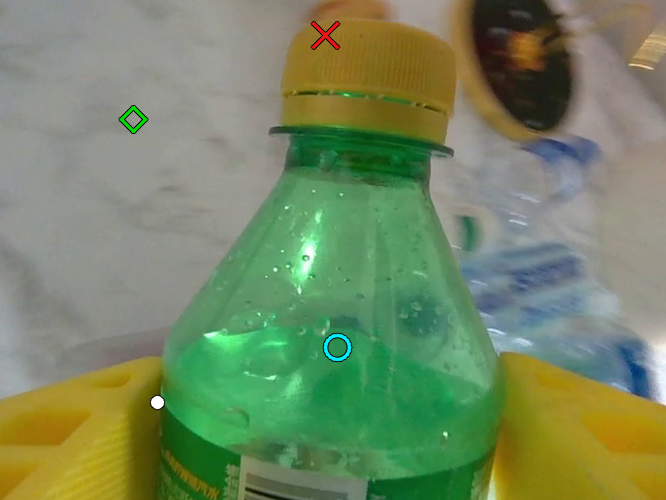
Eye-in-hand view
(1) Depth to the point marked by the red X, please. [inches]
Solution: About 3.2 in
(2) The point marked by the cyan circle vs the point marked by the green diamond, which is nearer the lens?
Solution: The point marked by the cyan circle
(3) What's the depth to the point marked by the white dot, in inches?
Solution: About 3.3 in
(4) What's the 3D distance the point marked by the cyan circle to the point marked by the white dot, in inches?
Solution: About 1.4 in
